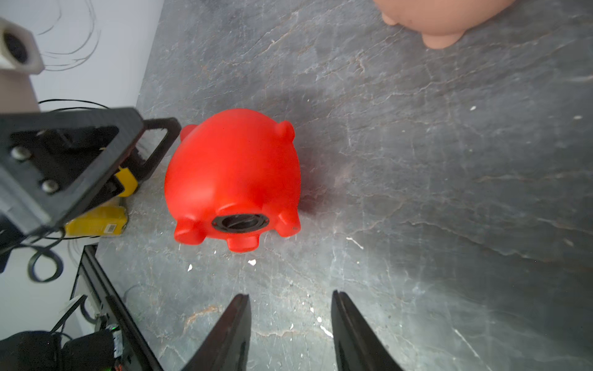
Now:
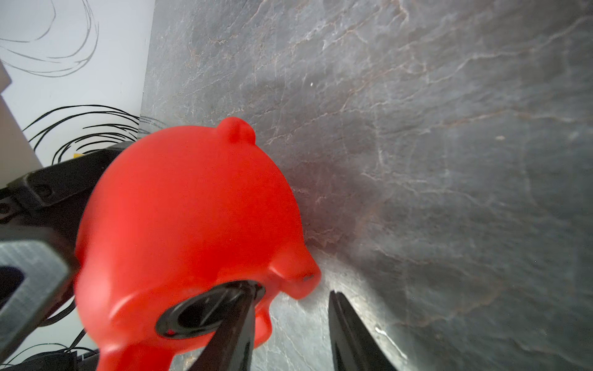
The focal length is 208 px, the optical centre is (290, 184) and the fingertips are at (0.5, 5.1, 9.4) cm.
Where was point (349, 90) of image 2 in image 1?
[332, 105]
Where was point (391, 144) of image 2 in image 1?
[355, 135]
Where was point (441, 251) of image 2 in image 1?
[379, 187]
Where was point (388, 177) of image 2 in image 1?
[353, 153]
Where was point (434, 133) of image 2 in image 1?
[376, 129]
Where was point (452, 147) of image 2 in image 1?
[384, 135]
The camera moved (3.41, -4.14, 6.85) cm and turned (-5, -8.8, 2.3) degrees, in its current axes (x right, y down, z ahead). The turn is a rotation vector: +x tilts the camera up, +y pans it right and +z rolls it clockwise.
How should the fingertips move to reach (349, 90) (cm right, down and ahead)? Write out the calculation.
Match in image 1: (332, 105)
Lens distortion: small
Corrected for the turn = (332, 105) rotated by (5, 8.8, -2.3) degrees = (365, 77)
Parallax in x = 365 - 349 = 16 px
Pixels from centre = 365 - 290 = 75 px
Depth = (focal length · move right - pixels from centre · move ahead) / parallax = (208 · 3.41 - 75 · 6.85) / 16 = (709.28 - 513.75) / 16 = 195.53 / 16 = 12.2 cm
Right of the camera ≈ 3.5 cm
Down from the camera ≈ -5.2 cm
From the fingertips = (right, down, depth) - fingertips = (3.5, -5.2, 12.2) - (0.5, 5.1, 9.4) = (3.0, -10.3, 2.8) cm
Would the fingertips close on that exact spot? no
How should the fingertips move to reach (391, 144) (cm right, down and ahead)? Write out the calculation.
Match in image 1: (355, 135)
Lens distortion: small, but non-square pixels can throw off triangulation
Depth ≈ 10.3 cm
Right of the camera = (x - centre x) · depth / focal length = (391 - 290) · 10.3 / 208 = 5.0 cm
Down from the camera = (y - centre y) · depth / focal length = (144 - 184) · 10.3 / 208 = -2.0 cm
From the fingertips = (right, down, depth) - fingertips = (5.0, -2.0, 10.3) - (0.5, 5.1, 9.4) = (4.5, -7.1, 0.9) cm
Would the fingertips close on that exact spot? no
